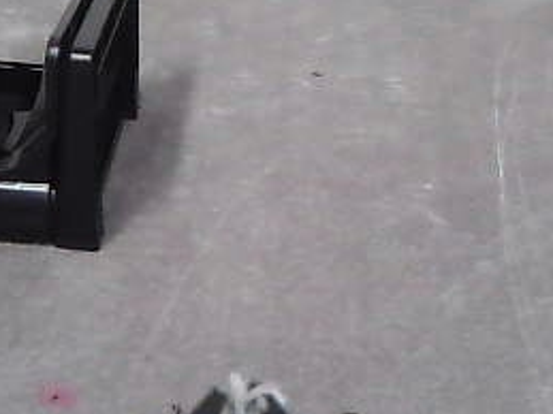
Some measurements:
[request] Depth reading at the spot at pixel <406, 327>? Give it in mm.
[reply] 331 millimeters.
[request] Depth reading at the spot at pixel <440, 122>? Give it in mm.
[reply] 462 millimeters.
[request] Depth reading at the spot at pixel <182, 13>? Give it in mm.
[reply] 552 millimeters.
